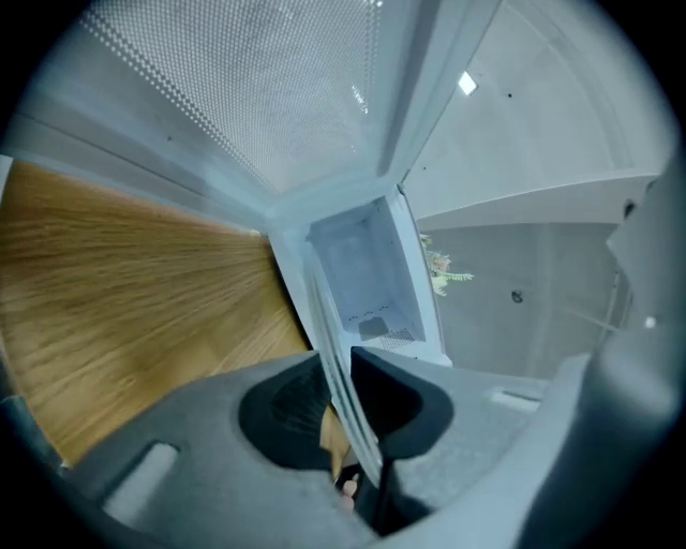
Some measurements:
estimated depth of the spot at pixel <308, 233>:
381 mm
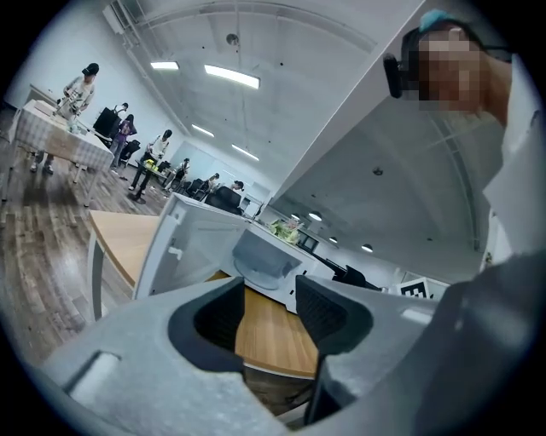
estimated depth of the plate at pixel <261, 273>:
620 mm
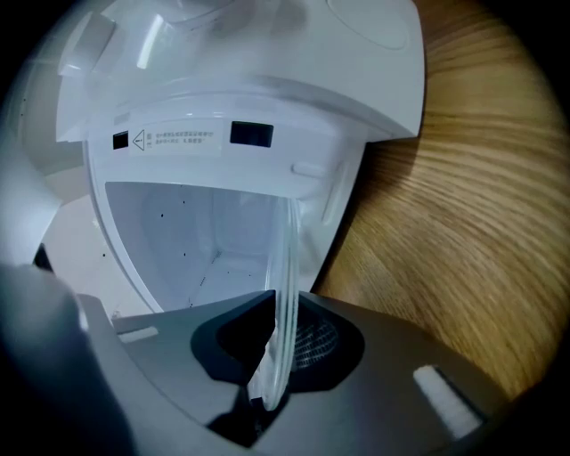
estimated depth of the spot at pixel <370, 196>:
78 mm
